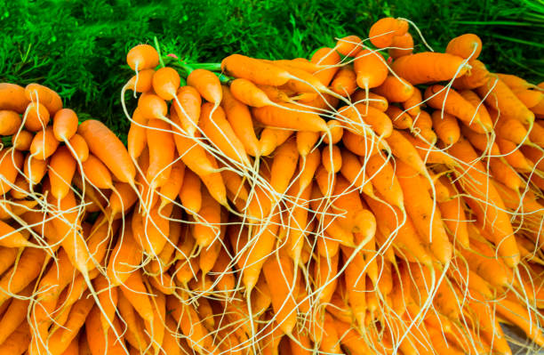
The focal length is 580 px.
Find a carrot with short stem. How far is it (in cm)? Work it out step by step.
Location: (485, 194)
Edges: (458, 141), (516, 264)
Size in pixels = sqrt((516 - 458)^2 + (264 - 141)^2) = 136 px
True size: about 12.5 cm
Depth = focal length * true size / size in pixels = 580 * 12.5 / 136 = 53.3 cm
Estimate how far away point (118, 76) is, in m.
0.589
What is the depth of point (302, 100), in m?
0.505
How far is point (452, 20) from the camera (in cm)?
70.0
